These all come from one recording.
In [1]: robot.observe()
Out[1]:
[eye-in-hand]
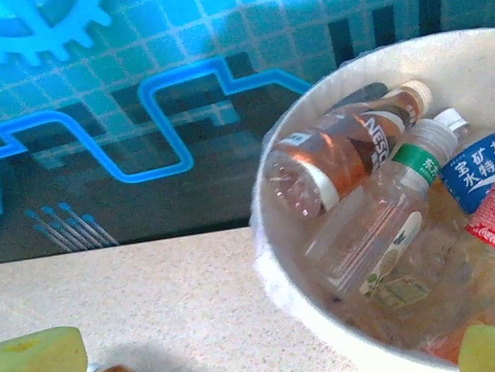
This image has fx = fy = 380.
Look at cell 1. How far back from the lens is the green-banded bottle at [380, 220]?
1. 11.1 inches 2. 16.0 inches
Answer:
1.
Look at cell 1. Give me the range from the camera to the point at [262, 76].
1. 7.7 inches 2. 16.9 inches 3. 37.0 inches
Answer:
2.
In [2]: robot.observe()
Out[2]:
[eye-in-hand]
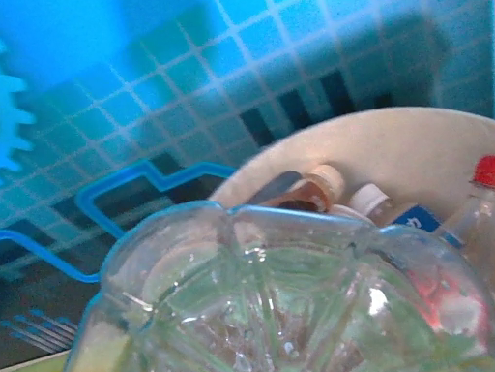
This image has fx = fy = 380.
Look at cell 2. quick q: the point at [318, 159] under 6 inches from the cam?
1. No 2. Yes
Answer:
1.
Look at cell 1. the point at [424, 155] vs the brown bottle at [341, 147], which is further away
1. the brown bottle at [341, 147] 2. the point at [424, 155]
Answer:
2.
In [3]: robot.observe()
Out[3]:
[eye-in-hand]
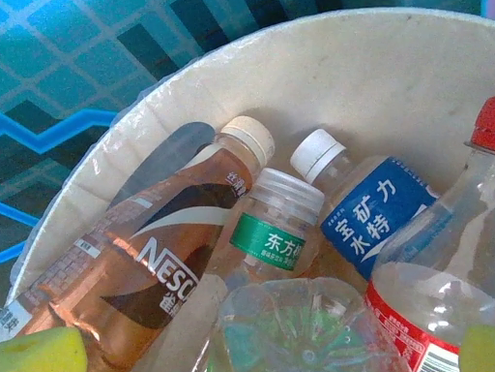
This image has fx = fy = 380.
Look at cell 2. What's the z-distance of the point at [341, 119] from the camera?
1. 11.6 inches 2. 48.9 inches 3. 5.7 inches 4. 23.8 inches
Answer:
1.
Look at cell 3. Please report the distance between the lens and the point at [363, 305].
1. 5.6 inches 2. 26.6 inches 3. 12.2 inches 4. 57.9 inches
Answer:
1.
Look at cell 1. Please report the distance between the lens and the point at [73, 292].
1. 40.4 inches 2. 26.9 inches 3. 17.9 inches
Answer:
2.
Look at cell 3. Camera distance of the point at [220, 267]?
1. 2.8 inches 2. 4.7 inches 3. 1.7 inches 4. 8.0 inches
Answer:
4.
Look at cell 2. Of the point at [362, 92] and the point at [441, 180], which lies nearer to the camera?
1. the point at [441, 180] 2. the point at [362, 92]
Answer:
1.
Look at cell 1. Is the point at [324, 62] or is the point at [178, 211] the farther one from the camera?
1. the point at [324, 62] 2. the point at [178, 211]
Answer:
2.
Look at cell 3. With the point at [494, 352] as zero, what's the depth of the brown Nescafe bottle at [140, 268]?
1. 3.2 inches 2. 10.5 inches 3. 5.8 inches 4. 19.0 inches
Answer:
1.
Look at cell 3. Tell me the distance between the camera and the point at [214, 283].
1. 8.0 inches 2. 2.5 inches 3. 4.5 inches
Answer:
1.
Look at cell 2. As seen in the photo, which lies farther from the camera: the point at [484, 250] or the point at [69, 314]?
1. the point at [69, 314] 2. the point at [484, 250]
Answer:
1.
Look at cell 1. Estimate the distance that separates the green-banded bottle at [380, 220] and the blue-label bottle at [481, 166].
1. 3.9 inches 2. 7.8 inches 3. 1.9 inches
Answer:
1.
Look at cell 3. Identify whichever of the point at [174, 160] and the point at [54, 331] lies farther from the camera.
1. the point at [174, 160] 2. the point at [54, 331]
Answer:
1.
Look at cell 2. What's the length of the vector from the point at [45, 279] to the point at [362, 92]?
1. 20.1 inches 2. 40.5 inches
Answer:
1.
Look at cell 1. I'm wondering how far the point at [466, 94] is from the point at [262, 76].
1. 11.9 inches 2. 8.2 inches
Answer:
2.
